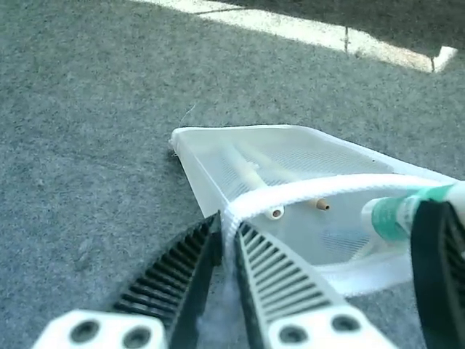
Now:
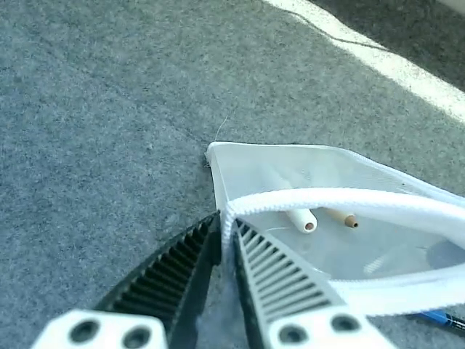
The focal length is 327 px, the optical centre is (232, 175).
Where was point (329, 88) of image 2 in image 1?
[202, 64]
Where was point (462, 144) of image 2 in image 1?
[338, 74]
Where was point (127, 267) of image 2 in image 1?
[59, 309]
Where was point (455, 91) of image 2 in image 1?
[318, 27]
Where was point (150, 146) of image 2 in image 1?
[41, 183]
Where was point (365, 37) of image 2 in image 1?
[220, 5]
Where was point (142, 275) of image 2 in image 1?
on the gripper
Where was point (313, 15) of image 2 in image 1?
[164, 0]
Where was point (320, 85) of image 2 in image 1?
[193, 64]
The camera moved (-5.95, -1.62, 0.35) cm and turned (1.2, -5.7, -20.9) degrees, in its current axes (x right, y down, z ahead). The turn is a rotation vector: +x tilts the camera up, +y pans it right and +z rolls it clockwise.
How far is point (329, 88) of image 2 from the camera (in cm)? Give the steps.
Match in image 1: (202, 64)
Lens distortion: small
Corrected for the turn = (202, 64) rotated by (-1.2, 5.7, 20.9) degrees = (274, 74)
Parallax in x = 274 - 329 = -55 px
Pixels from centre = 274 - 232 = 42 px
Depth = (focal length * move right - pixels from centre * move ahead) / parallax = (327 * (-5.95) - 42 * 0.35) / (-55) = (-1945.65 - 14.7) / (-55) = -1960.35 / (-55) = 35.6 cm
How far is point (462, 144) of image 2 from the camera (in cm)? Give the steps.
Match in image 1: (338, 74)
Lens distortion: small
Corrected for the turn = (338, 74) rotated by (-1.2, 5.7, 20.9) degrees = (403, 129)
Parallax in x = 403 - 462 = -59 px
Pixels from centre = 403 - 232 = 171 px
Depth = (focal length * move right - pixels from centre * move ahead) / parallax = (327 * (-5.95) - 171 * 0.35) / (-59) = (-1945.65 - 59.85) / (-59) = -2005.5 / (-59) = 34.0 cm
